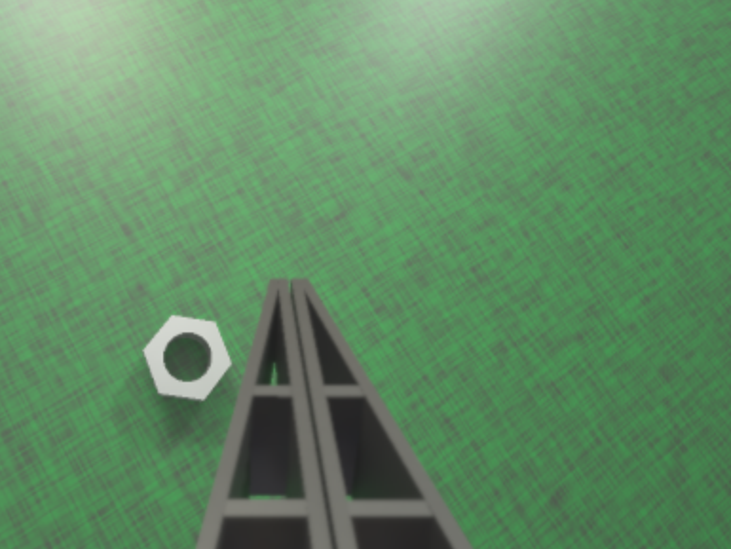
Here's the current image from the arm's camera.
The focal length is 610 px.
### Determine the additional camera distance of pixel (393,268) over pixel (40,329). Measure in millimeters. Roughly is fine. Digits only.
77

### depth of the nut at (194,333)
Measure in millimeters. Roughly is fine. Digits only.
300

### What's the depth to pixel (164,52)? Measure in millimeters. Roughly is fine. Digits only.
351

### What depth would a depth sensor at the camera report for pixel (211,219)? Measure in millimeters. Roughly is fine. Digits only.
337

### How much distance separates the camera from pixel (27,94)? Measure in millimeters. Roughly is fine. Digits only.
315

